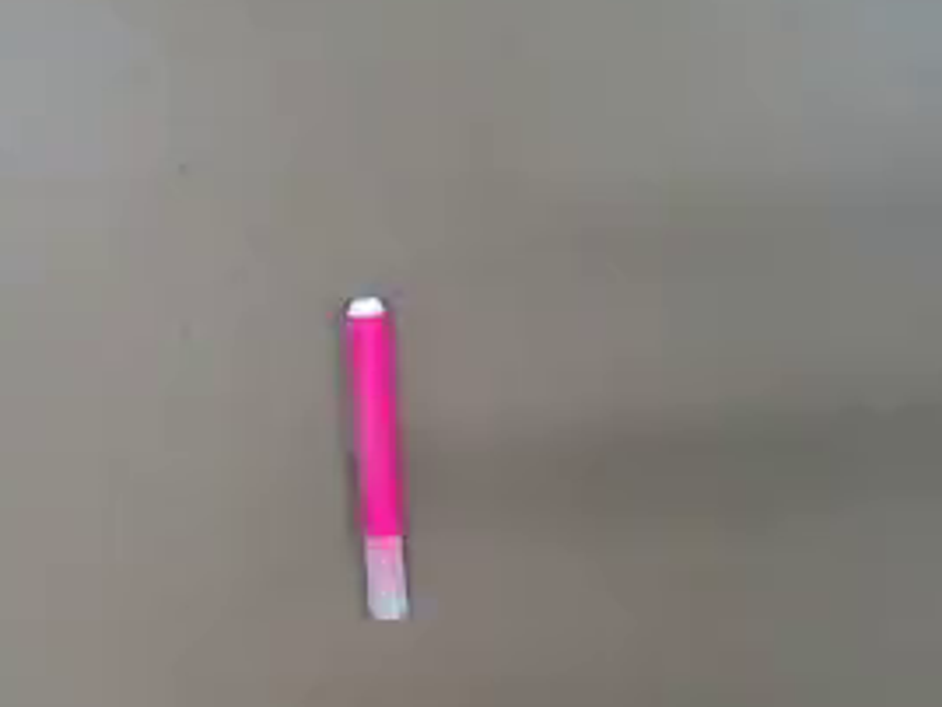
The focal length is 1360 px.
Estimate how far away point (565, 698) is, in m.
0.580
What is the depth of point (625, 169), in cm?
53.8
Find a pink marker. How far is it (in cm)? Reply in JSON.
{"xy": [365, 316], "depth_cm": 54.3}
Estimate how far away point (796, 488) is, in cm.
56.2
